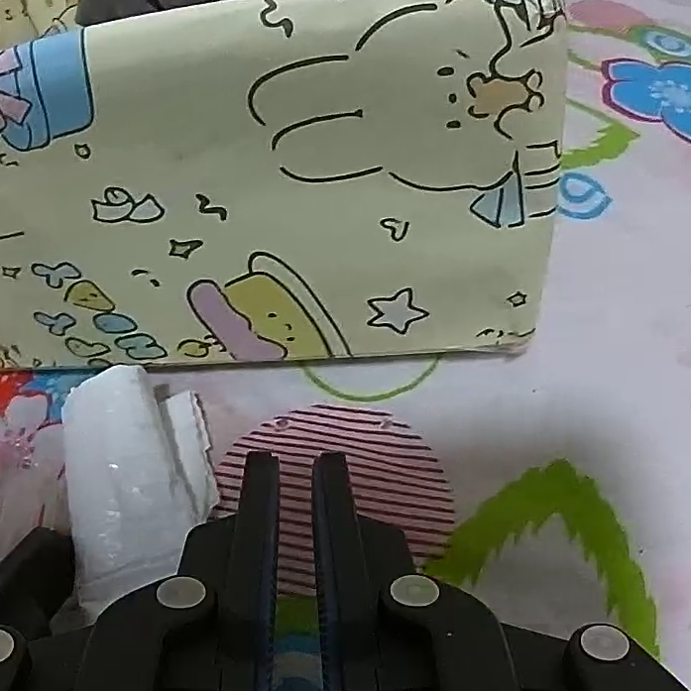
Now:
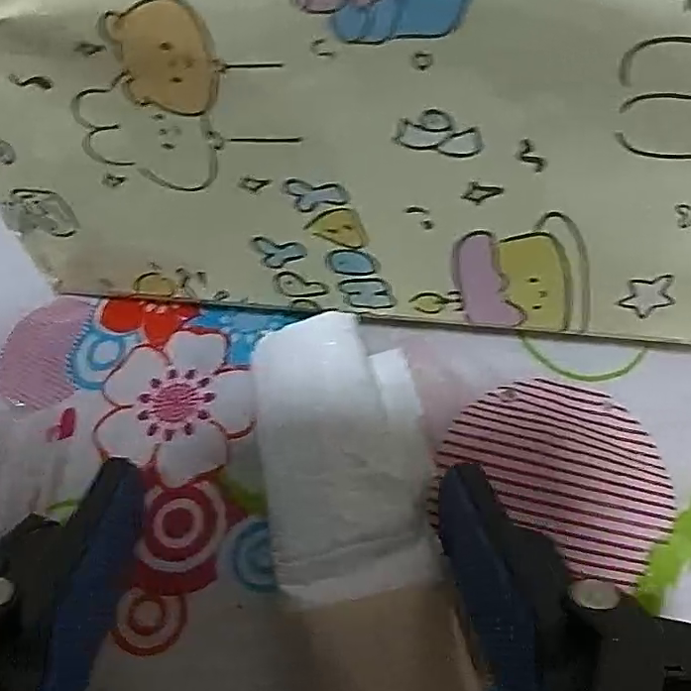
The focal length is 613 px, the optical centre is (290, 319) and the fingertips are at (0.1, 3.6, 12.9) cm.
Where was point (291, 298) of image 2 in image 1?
[86, 358]
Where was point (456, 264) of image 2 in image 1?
[197, 311]
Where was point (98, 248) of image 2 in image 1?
out of view
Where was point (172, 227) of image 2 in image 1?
out of view
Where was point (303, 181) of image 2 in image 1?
[43, 264]
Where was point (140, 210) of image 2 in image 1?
out of view
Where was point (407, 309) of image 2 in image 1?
[180, 356]
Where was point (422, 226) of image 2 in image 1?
[151, 284]
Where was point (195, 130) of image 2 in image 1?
out of view
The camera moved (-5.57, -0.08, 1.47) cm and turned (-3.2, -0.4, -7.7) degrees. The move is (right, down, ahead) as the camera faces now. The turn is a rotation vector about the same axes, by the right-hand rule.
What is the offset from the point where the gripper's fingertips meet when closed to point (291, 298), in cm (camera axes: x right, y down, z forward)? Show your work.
Same point in image 1: (86, 358)
Lens distortion: small
Without the rotation = (86, 358) rotated by (3.2, 0.4, 7.7) degrees = (90, 296)
Parallax in x = 90 - 291 = -201 px
Pixels from centre = 90 - 290 = -200 px
Depth = (focal length * move right - pixels from centre * move ahead) / parallax = (613 * (-5.57) - (-200) * 1.47) / (-201) = (-3414.41 - (-294)) / (-201) = -3120.41 / (-201) = 15.5 cm
Right of the camera = (x - centre x) * depth / focal length = (291 - 290) * 15.5 / 613 = 0.0 cm
Down from the camera = (y - centre y) * depth / focal length = (298 - 319) * 15.5 / 613 = -0.5 cm
From the fingertips = (right, down, depth) - fingertips = (0.0, -0.5, 15.5) - (0.1, 3.6, 12.9) = (-0.1, -4.1, 2.6) cm
Is that point where the fingertips would close? no
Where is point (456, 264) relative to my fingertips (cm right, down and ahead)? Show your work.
Same point in image 1: (197, 311)
Lens distortion: small
Without the rotation = (197, 311) rotated by (3.2, 0.4, 7.7) degrees = (205, 265)
Parallax in x = 205 - 456 = -251 px
Pixels from centre = 205 - 290 = -85 px
Depth = (focal length * move right - pixels from centre * move ahead) / parallax = (613 * (-5.57) - (-85) * 1.47) / (-251) = (-3414.41 - (-124.95)) / (-251) = -3289.46 / (-251) = 13.1 cm
Right of the camera ~ 3.7 cm
Down from the camera ~ -1.2 cm
From the fingertips = (right, down, depth) - fingertips = (3.7, -1.2, 13.1) - (0.1, 3.6, 12.9) = (3.6, -4.8, 0.2) cm
Is that point where the fingertips would close? no
